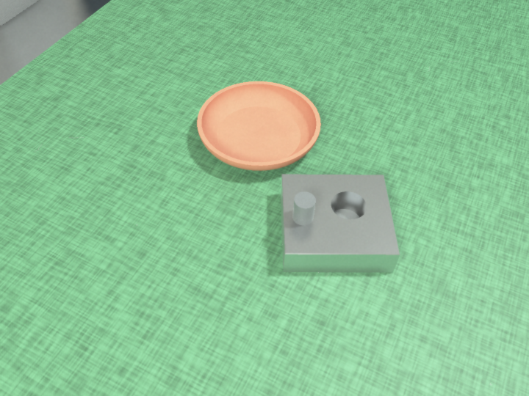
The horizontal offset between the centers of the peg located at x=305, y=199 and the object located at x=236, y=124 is 11.4 centimeters.
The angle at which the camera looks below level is 51°.
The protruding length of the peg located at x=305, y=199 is 2.0 centimeters.
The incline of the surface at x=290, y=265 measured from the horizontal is 90°.
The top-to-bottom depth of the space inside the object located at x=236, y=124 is 1.7 centimeters.
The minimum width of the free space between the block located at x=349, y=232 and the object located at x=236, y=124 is 1.5 centimeters.
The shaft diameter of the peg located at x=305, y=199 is 1.5 centimeters.
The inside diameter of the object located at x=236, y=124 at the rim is 10.0 centimeters.
